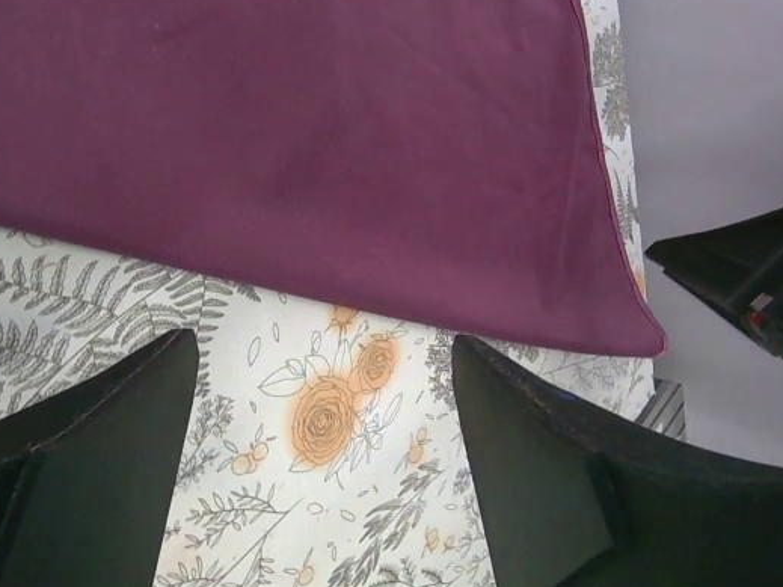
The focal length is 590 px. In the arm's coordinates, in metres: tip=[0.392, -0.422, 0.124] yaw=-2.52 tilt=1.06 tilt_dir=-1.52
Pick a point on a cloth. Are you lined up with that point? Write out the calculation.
Cloth: at (284, 536)
Where the gripper would land, going straight down: (146, 312)
Error right in the picture ≈ 0.068 m
Error up in the picture ≈ -0.111 m
Picture right, in the arm's axes = (cos(yaw), sin(yaw)) = (cos(-2.52), sin(-2.52)) = (-0.813, -0.582)
Picture up, in the arm's axes = (-sin(yaw), cos(yaw)) = (0.582, -0.813)
Move = error right · picture right + error up · picture up = 0.068 · (-0.813, -0.582) + (-0.111) · (0.582, -0.813) = (-0.120, 0.051) m
Target = tip + move = (0.392, -0.422) + (-0.120, 0.051) = (0.272, -0.371) m
Distance to move = √((-0.120)² + 0.051²) = 0.130 m
Lined up (within 0.02 m)? 0.130 ≥ 0.02, so no
